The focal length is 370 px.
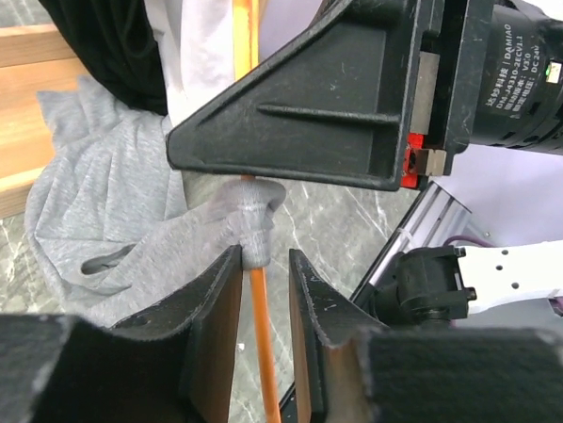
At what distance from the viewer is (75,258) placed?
41.1 centimetres

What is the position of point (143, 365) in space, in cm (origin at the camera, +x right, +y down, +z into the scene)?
(-1.8, 2.0, 4.9)

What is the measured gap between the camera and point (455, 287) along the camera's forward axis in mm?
384

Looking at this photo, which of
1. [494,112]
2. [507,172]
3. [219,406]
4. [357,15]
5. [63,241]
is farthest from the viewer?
[507,172]

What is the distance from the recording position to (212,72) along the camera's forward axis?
39.4cm

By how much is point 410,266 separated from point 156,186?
0.318 m

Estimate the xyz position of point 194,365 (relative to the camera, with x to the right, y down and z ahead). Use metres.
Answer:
(-0.017, 0.030, 0.072)

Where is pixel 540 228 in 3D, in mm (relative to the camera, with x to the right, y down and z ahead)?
(440, 29, 619)

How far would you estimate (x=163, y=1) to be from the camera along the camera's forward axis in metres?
0.368

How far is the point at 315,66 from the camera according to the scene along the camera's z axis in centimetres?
12.7

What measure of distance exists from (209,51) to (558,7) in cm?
42.4

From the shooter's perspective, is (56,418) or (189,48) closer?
(56,418)

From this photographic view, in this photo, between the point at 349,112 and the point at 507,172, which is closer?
the point at 349,112

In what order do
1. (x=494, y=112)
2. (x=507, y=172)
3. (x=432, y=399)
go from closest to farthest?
1. (x=432, y=399)
2. (x=494, y=112)
3. (x=507, y=172)

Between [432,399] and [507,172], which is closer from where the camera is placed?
[432,399]

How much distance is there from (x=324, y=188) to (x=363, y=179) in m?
0.467

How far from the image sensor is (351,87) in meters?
0.130

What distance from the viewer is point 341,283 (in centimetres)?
51.6

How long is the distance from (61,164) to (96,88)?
0.158 metres

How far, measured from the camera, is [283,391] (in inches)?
16.54

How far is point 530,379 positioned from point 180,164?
11.4 centimetres

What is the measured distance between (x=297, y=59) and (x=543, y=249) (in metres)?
0.369

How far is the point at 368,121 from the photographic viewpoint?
127mm
